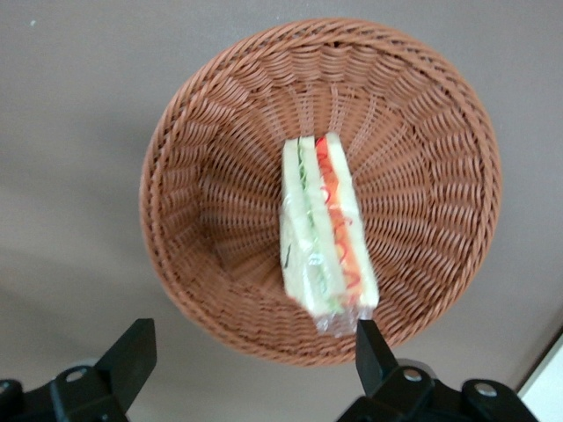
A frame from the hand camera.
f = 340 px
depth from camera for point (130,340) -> around 12.7 cm
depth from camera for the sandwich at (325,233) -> around 24.0 cm
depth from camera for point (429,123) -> around 28.6 cm
